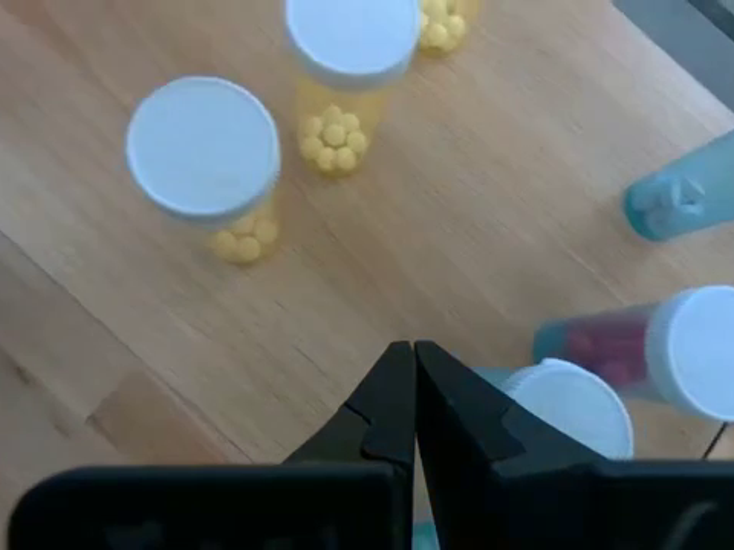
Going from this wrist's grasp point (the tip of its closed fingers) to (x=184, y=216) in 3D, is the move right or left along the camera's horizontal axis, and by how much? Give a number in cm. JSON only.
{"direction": "left", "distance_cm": 4.3}

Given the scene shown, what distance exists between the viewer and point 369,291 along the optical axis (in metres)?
0.150

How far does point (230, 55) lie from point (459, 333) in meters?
0.113

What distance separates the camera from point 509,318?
156mm

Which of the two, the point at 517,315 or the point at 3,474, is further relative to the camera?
the point at 3,474

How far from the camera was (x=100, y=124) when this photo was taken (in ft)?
0.482

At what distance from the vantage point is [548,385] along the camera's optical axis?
90mm

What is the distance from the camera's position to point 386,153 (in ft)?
0.520

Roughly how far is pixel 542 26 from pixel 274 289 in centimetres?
13.0

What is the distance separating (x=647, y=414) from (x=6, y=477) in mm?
301

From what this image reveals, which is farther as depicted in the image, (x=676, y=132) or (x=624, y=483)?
(x=676, y=132)

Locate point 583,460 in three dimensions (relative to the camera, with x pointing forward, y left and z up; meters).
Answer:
(0.058, -0.026, -0.022)

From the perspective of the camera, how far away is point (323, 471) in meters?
0.035

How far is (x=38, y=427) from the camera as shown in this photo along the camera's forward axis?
0.262m

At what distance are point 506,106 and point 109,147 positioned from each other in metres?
0.126

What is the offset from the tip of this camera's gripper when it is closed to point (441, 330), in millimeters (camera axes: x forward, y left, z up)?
(42, -11, 2)

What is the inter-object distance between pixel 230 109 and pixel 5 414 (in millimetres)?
262

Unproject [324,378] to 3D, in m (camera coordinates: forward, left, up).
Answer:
(0.144, 0.012, -0.030)

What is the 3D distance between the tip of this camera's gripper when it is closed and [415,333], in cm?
4.1

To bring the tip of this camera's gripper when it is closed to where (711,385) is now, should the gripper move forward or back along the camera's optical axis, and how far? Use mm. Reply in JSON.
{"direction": "back", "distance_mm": 17}

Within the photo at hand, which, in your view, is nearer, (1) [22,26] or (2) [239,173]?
(2) [239,173]

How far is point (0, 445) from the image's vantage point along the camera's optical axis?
0.259 m

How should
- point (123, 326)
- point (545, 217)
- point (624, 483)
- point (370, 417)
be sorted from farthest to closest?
point (545, 217)
point (123, 326)
point (370, 417)
point (624, 483)

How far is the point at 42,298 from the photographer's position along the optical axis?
0.894 feet

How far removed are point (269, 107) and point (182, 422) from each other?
0.192 meters

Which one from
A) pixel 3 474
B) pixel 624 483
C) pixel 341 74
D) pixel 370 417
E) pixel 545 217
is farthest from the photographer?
pixel 3 474

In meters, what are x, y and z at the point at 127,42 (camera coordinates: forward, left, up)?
(0.152, 0.074, 0.072)
